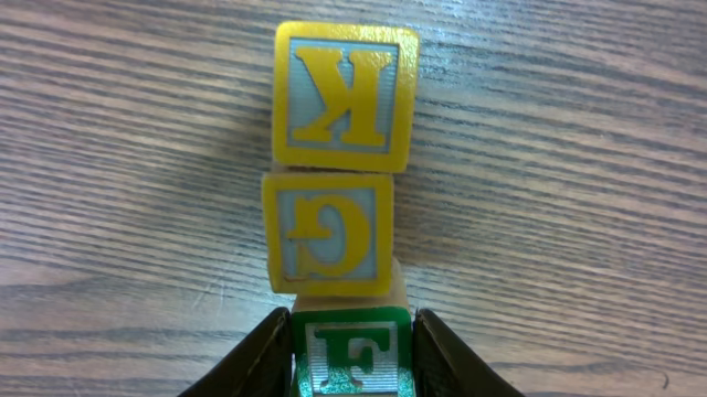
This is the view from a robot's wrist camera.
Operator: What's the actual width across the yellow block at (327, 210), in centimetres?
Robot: It measures about 2.9 cm.
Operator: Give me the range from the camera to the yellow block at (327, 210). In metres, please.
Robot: Roughly 0.081 m.
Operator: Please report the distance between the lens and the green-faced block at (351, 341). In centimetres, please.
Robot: Its depth is about 8.4 cm.
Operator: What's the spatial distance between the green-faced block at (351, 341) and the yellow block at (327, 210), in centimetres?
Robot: About 3.1 cm, straight-line.
